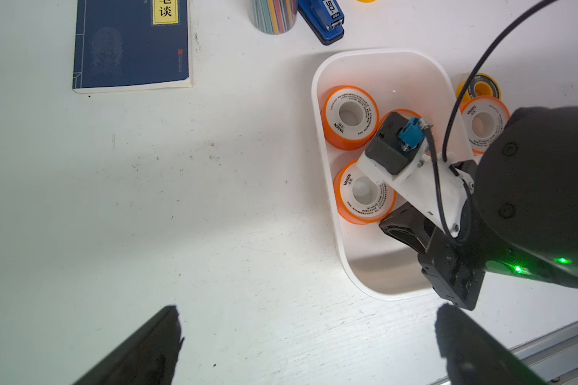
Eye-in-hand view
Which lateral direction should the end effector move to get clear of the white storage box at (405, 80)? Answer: left
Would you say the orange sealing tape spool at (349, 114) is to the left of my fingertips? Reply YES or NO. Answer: NO
